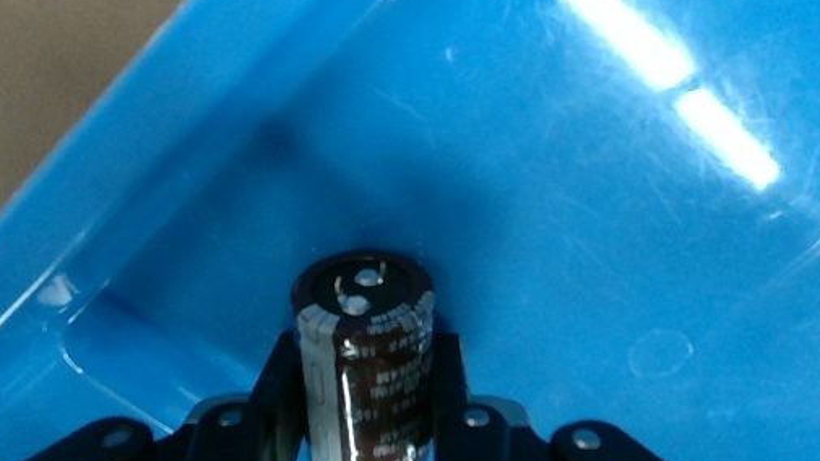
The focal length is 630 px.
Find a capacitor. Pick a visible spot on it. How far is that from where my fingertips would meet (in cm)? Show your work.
Where the fingertips would meet: pixel (368, 390), depth: about 16.4 cm
Capacitor: pixel (364, 304), depth: about 13.1 cm
Ahead = object depth - fingertip depth = 13.1 - 16.4 = -3.3 cm
Right of the fingertips: about 0.1 cm
Down from the fingertips: about -3.1 cm
Total distance = sqrt(ahead^2 + right^2 + down^2) = sqrt((-3.3)^2 + 0.1^2 + (-3.1)^2) = 4.5 cm
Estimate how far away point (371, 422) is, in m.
0.131
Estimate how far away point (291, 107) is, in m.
0.131
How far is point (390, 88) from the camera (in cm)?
13.0
